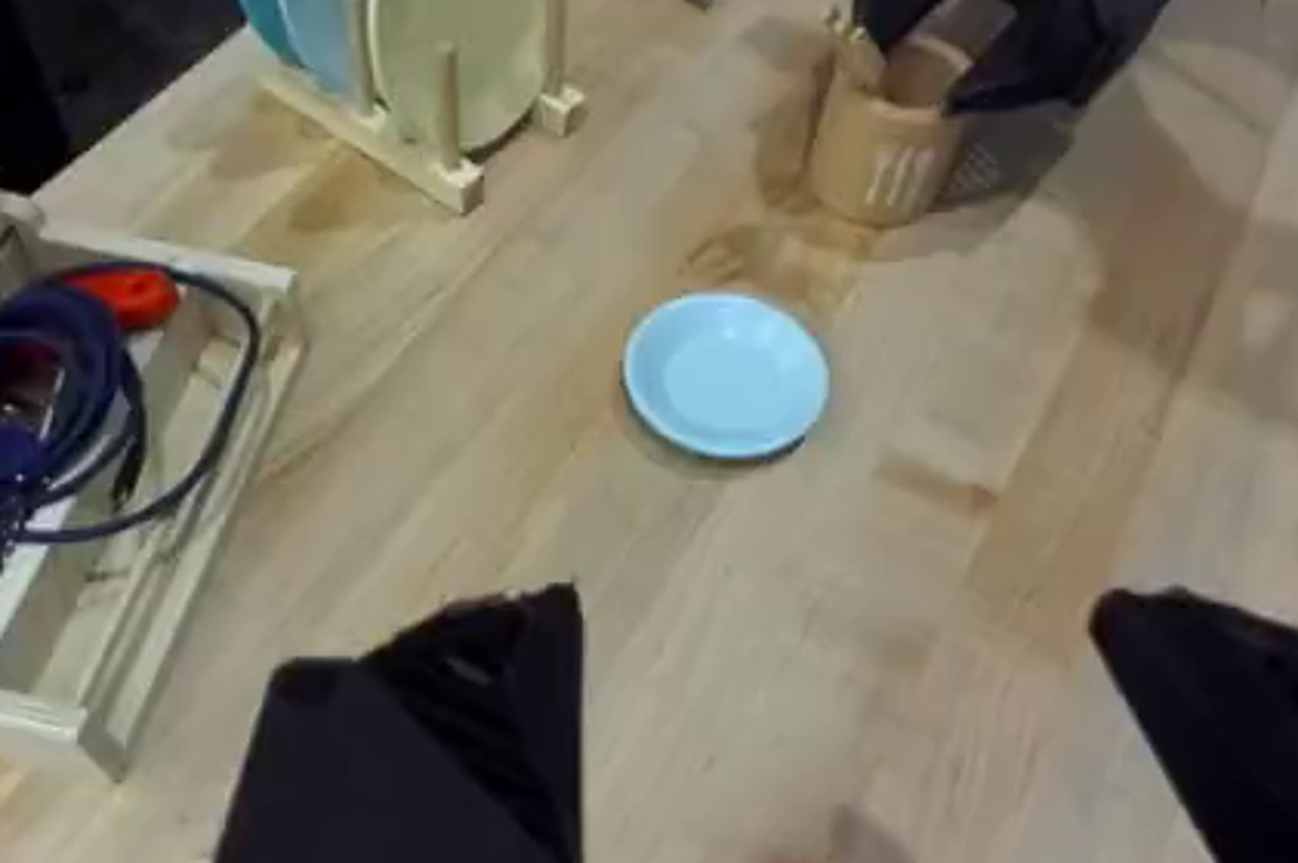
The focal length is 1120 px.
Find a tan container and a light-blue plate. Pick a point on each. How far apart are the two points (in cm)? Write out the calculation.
Tan container: at (886, 134), depth ≈ 46.1 cm
Light-blue plate: at (722, 355), depth ≈ 44.8 cm
Gap across the image ≈ 11.6 cm
Depth gap = 46.1 − 44.8 = 1.3 cm
Total distance = √(gap across the image² + depth gap²) = √(11.6² + 1.3²) = 11.7 cm
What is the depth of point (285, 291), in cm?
40.2
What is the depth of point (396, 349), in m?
0.443
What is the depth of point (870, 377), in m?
0.452
